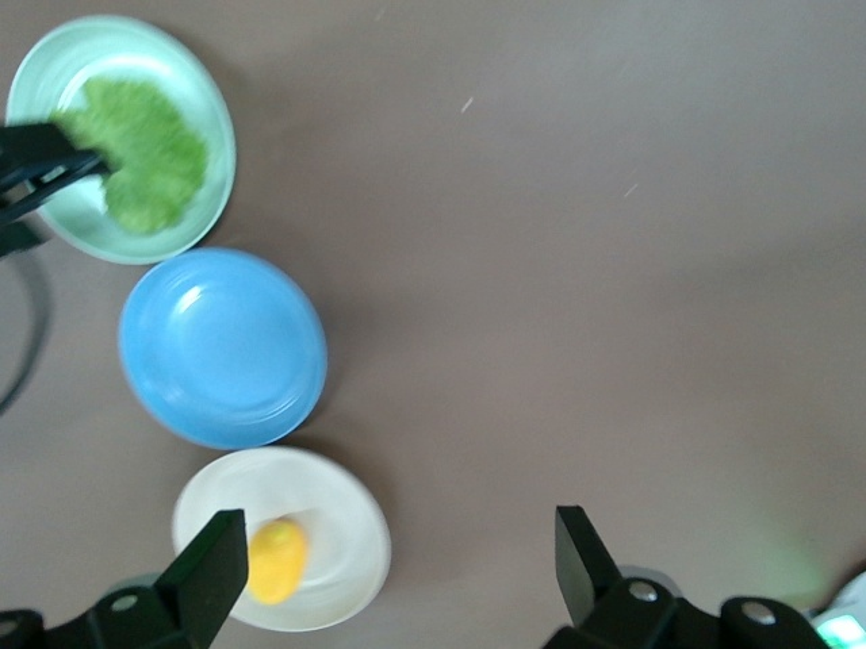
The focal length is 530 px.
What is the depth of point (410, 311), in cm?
49.3
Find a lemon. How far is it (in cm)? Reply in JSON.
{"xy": [278, 546], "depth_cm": 51.7}
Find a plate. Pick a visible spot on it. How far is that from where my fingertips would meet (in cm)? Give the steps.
Where the fingertips would meet: pixel (401, 517), depth ~ 16.4 cm
Plate: pixel (221, 338), depth ~ 50.2 cm
Ahead = object depth - fingertip depth = 50.2 - 16.4 = 33.8 cm
Right of the fingertips ~ -19.6 cm
Down from the fingertips ~ -4.8 cm
Distance = sqrt(ahead**2 + right**2 + down**2) = sqrt(33.8**2 + (-19.6)**2 + (-4.8)**2) = 39.4 cm
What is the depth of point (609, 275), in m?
0.471
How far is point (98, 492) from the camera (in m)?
0.577
